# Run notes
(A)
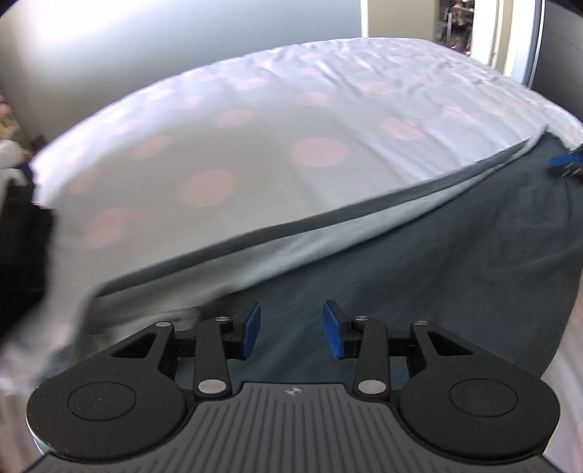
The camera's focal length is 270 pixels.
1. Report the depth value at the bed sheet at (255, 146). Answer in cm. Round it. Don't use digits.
Thirty-eight centimetres.
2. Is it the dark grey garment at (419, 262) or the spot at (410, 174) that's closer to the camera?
The dark grey garment at (419, 262).
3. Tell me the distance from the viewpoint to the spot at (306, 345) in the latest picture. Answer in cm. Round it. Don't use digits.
Eighteen centimetres.
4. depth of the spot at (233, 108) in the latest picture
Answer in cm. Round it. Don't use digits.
Forty-eight centimetres.
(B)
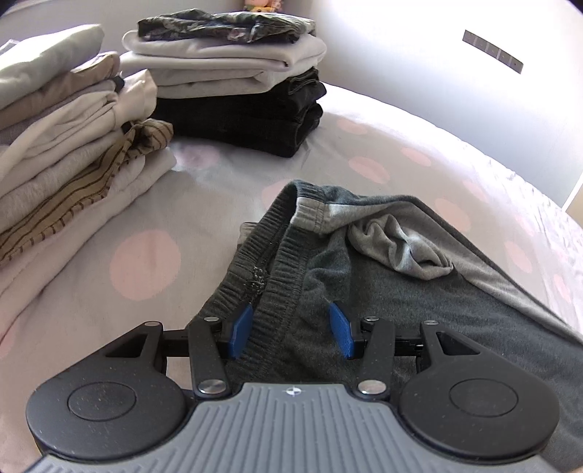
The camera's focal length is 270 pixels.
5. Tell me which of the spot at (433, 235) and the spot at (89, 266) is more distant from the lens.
The spot at (433, 235).
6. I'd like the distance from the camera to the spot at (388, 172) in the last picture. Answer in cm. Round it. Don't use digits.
Forty-three centimetres.
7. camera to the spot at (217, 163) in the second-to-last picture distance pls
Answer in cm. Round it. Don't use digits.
Thirty-six centimetres.
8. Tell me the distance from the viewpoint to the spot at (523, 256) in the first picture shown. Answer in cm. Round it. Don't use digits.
Twenty-one centimetres.
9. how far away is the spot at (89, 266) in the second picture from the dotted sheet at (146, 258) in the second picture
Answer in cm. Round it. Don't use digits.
Six centimetres.
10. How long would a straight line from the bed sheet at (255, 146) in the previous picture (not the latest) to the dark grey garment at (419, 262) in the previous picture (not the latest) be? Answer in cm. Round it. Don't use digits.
Twenty-eight centimetres.
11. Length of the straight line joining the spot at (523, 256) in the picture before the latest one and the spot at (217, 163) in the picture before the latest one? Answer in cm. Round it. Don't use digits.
Forty-one centimetres.
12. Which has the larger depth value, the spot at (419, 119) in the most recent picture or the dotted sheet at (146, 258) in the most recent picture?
The spot at (419, 119) in the most recent picture.
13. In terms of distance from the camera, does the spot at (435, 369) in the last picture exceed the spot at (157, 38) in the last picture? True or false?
False.
